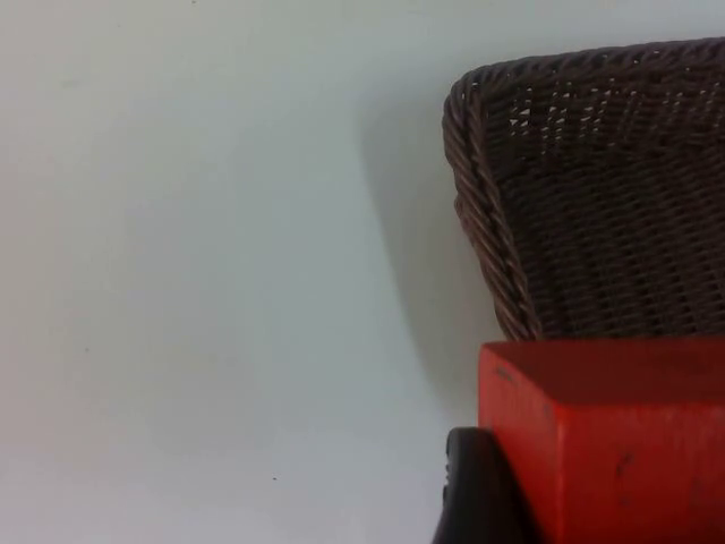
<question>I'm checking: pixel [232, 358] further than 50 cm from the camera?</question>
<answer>no</answer>
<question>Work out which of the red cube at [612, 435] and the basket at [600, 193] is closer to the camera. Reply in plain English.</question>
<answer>Looking at the red cube at [612, 435] and the basket at [600, 193], what sits nearer the lens is the red cube.</answer>
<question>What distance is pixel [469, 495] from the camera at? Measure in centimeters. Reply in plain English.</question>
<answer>From the lens, pixel [469, 495] is about 9.3 cm away.</answer>
